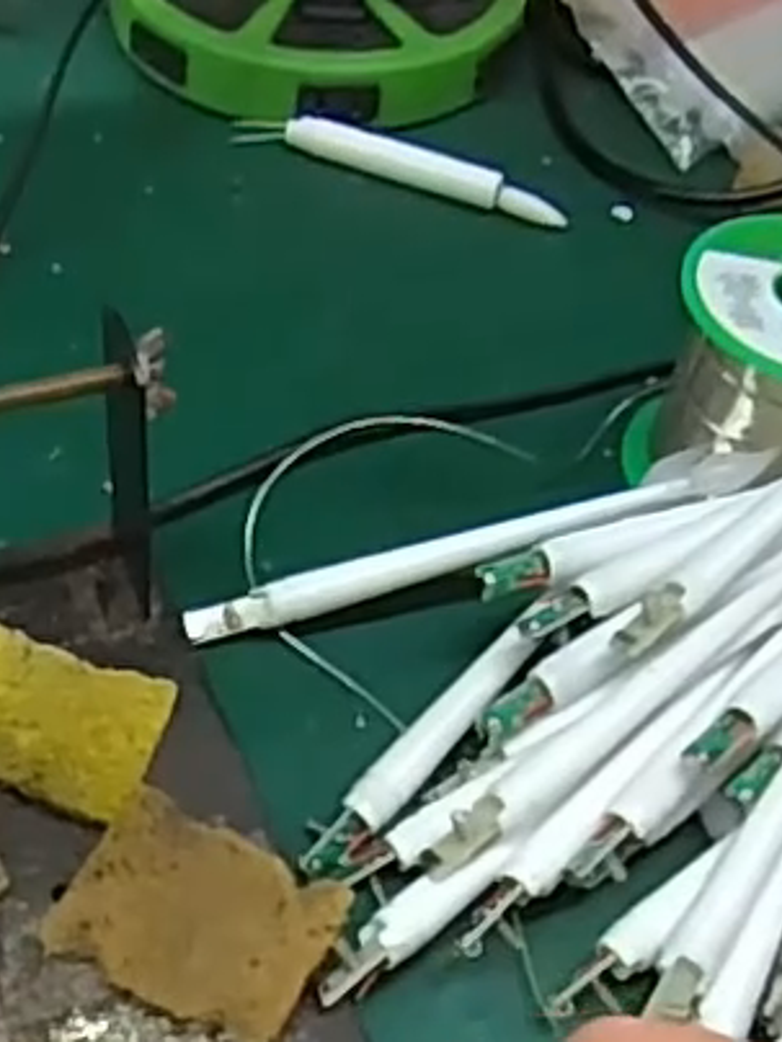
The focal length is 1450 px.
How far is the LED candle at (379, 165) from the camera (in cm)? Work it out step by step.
Edges: (236, 121), (564, 213)
Actual size ≈ 12.1 cm
Size in the image = √((564 - 236)² + (213 - 121)²) = 341 px
Distance from the camera = focal length × actual size / size in the image = 1450 × 12.1 / 341 = 51.5 cm
